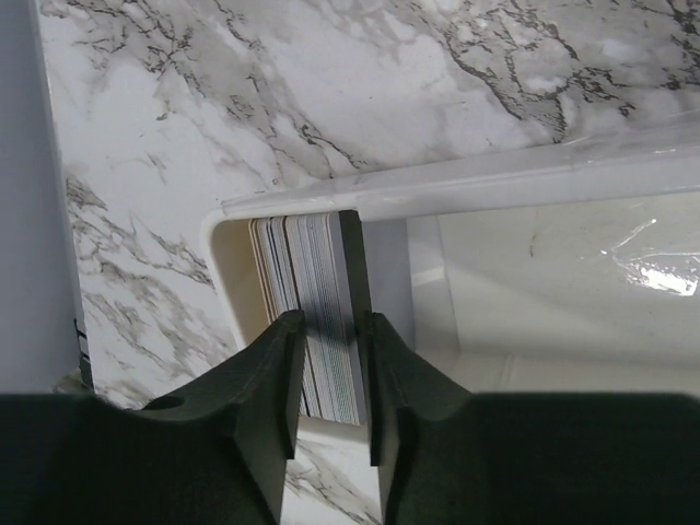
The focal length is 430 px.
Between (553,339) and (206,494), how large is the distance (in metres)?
0.145

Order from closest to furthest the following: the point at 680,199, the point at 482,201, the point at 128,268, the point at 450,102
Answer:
1. the point at 482,201
2. the point at 680,199
3. the point at 450,102
4. the point at 128,268

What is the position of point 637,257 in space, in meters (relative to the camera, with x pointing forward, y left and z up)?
(0.141, -0.094, 0.003)

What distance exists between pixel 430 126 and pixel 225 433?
134mm

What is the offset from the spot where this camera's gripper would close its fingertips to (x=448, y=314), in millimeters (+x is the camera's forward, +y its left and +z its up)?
(34, -47, -1)

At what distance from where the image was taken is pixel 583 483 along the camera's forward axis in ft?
0.096

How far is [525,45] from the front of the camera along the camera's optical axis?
0.446 ft

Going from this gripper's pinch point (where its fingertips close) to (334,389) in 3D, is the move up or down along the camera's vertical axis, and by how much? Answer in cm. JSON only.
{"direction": "down", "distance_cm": 2.4}

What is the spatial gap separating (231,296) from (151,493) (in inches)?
4.49

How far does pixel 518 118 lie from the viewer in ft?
0.477

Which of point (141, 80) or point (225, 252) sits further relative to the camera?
point (141, 80)

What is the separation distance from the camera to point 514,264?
0.529 ft

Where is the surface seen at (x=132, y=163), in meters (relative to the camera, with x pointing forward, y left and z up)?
(0.245, 0.127, 0.060)

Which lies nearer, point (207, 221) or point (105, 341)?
point (207, 221)

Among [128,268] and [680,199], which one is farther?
[128,268]

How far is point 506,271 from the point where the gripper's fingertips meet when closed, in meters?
0.069

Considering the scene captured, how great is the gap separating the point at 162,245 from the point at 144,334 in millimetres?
91

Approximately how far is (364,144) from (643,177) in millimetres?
111

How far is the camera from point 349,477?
27.3cm

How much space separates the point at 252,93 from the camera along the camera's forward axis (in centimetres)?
19.0

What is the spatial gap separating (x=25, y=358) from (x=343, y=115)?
1.316 feet

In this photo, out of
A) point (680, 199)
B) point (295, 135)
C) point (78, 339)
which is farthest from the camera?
point (78, 339)

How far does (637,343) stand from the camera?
0.498ft

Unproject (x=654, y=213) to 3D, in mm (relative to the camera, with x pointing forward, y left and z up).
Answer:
(134, -95, 17)

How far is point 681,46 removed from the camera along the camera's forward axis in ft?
0.391

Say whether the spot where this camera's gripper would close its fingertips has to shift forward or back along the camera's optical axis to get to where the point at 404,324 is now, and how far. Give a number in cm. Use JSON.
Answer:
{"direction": "forward", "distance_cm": 3.4}

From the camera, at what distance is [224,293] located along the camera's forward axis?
0.512 ft
